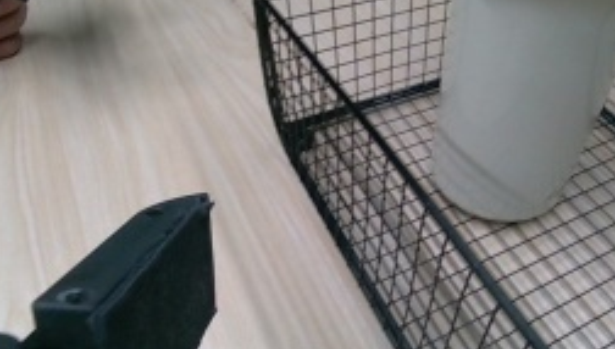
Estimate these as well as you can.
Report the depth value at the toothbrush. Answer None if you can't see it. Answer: None
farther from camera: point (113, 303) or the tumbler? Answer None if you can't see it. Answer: That would be the tumbler.
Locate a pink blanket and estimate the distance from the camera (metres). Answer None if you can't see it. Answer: None
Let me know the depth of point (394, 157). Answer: 0.179 m or so.
